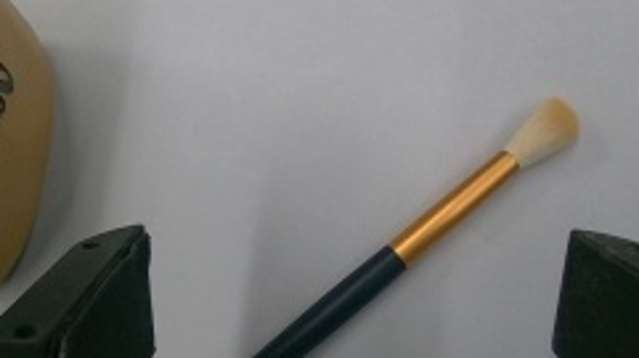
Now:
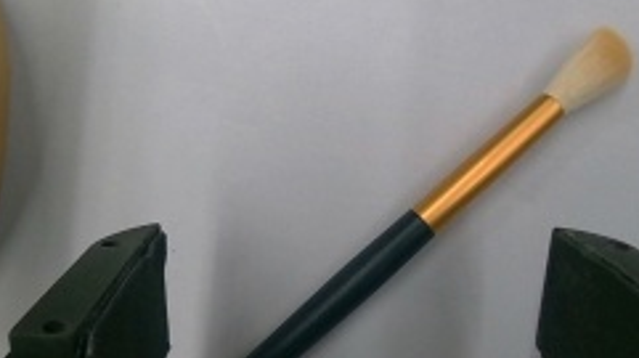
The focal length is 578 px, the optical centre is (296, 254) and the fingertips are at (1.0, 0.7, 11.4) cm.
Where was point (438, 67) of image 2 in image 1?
[414, 126]
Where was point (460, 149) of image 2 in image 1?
[431, 195]
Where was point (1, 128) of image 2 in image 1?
[42, 164]
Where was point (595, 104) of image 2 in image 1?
[547, 160]
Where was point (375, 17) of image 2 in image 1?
[360, 83]
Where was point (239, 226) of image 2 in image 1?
[242, 255]
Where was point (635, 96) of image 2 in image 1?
[583, 155]
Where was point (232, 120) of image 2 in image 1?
[237, 165]
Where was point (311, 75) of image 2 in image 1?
[306, 129]
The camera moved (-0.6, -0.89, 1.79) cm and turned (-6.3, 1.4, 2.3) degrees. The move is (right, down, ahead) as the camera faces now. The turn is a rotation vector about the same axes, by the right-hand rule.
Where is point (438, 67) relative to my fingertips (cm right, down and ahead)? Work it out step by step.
In image 1: (414, 126)
Lens distortion: small
Corrected for the turn = (414, 126) rotated by (6.3, -1.4, -2.3) degrees = (396, 54)
Parallax in x = 396 − 438 = -42 px
Pixels from centre = 396 − 296 = 100 px
Depth = (focal length × move right − pixels from centre × move ahead) ÷ parallax = (578 × (-0.6) − 100 × 1.79) ÷ (-42) = (-346.8 − 179) ÷ (-42) = -525.8 ÷ (-42) = 12.5 cm
Right of the camera = (x − centre x) × depth ÷ focal length = (438 − 296) × 12.5 ÷ 578 = 3.1 cm
Down from the camera = (y − centre y) × depth ÷ focal length = (67 − 254) × 12.5 ÷ 578 = -4.0 cm
Offset = (right, down, depth) − fingertips = (3.1, -4.0, 12.5) − (1.0, 0.7, 11.4) = (2.1, -4.7, 1.1) cm
Between the fingers? no
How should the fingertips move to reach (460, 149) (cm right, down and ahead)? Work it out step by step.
In image 1: (431, 195)
Lens distortion: small
Corrected for the turn = (431, 195) rotated by (6.3, -1.4, -2.3) degrees = (415, 125)
Parallax in x = 415 − 460 = -45 px
Pixels from centre = 415 − 296 = 119 px
Depth = (focal length × move right − pixels from centre × move ahead) ÷ parallax = (578 × (-0.6) − 119 × 1.79) ÷ (-45) = (-346.8 − 213.01) ÷ (-45) = -559.81 ÷ (-45) = 12.4 cm
Right of the camera = (x − centre x) × depth ÷ focal length = (460 − 296) × 12.4 ÷ 578 = 3.5 cm
Down from the camera = (y − centre y) × depth ÷ focal length = (149 − 254) × 12.4 ÷ 578 = -2.3 cm
Offset = (right, down, depth) − fingertips = (3.5, -2.3, 12.4) − (1.0, 0.7, 11.4) = (2.5, -3.0, 1.0) cm
Between the fingers? no
